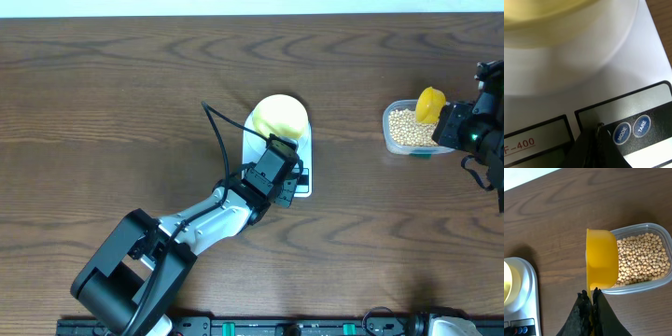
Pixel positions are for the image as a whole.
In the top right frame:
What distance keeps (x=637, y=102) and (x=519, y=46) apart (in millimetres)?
81

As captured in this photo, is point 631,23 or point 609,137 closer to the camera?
point 609,137

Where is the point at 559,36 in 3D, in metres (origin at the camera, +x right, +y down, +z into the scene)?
(-0.017, -0.029, 0.091)

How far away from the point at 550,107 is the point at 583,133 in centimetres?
2.6

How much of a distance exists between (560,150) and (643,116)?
58 mm

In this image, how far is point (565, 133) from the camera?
95mm

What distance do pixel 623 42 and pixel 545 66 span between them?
2.07 inches

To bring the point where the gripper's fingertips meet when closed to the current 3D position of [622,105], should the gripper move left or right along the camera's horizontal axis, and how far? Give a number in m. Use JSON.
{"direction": "right", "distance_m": 0.019}

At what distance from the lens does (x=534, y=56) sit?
9.0 cm

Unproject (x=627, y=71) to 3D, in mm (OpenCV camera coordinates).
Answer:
(27, -9, 100)

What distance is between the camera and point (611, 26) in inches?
3.76

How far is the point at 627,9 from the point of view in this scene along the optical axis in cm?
9.7

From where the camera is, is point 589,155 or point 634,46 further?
point 634,46

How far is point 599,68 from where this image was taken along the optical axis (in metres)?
0.097

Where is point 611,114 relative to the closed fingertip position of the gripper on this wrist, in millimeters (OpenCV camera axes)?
(11, -14, 3)

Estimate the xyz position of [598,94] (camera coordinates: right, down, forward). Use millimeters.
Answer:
(7, 7, 98)

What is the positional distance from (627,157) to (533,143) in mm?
61

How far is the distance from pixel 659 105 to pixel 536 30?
0.301 ft

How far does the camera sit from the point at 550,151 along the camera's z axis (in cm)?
9.4

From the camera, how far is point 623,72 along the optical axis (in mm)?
100

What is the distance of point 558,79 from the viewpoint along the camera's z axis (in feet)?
0.302

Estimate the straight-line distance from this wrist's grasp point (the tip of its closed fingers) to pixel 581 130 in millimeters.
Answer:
9

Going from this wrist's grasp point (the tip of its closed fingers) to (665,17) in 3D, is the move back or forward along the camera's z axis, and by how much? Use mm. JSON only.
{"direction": "forward", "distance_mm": 36}

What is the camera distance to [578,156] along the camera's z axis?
0.202ft

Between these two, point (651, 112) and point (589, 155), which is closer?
point (589, 155)
